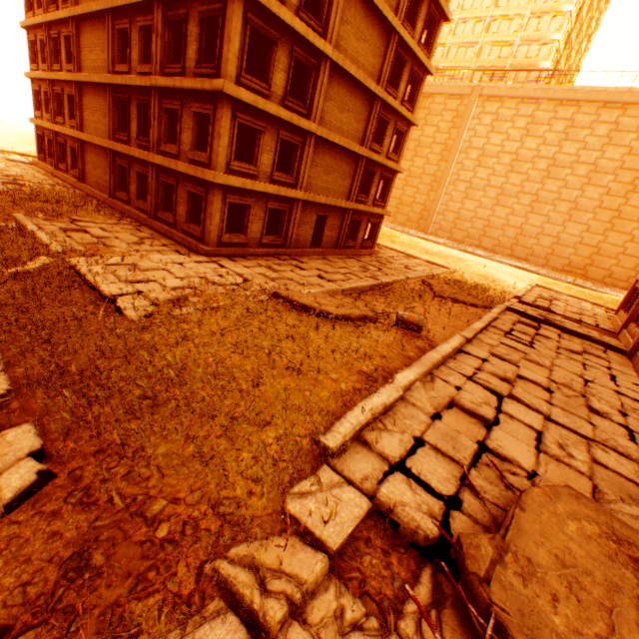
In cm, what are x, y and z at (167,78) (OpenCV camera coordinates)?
(-645, -1022, 1354)

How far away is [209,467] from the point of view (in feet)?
13.7

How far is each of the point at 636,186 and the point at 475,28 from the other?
111ft

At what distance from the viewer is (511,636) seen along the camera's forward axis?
2631 mm

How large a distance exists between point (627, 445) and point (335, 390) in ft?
20.9

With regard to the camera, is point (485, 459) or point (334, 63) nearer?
point (485, 459)

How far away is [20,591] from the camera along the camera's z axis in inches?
122

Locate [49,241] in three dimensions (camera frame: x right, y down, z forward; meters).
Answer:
(-9.28, -2.69, 10.98)

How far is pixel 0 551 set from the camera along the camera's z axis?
3381mm

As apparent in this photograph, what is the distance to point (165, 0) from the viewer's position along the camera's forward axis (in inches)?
513

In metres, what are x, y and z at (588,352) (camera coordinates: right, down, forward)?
(10.49, 1.30, 12.46)

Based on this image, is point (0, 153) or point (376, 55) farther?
point (0, 153)

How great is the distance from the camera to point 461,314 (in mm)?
14969

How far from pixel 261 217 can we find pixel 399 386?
1222 centimetres

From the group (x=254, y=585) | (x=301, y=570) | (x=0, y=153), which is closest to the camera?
(x=254, y=585)

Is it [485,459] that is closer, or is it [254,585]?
[254,585]

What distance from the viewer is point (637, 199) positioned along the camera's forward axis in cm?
3331

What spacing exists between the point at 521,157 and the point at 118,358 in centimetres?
4769

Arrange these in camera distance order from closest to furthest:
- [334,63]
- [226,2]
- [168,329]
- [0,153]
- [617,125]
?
1. [168,329]
2. [226,2]
3. [334,63]
4. [0,153]
5. [617,125]

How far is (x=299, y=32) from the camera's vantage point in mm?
12891

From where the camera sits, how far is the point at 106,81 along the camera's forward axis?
1688cm

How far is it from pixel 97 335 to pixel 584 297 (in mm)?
34342

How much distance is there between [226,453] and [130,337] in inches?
168
